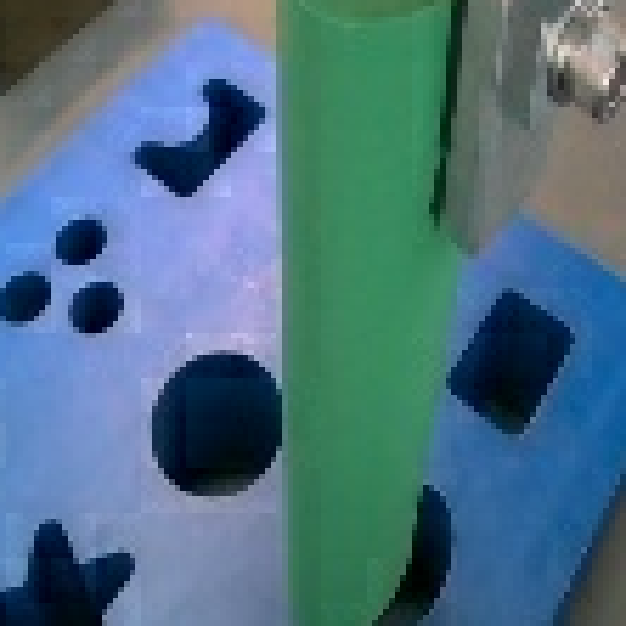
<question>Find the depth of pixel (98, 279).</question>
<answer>around 32.1 cm</answer>
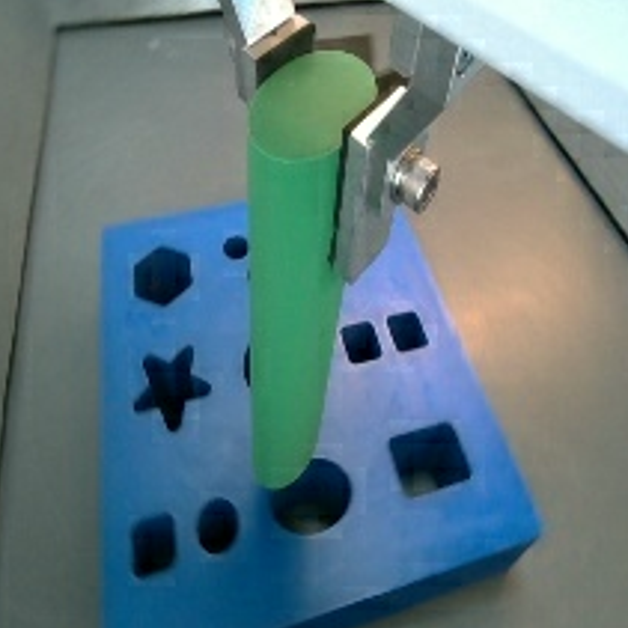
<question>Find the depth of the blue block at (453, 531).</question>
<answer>around 25.5 cm</answer>
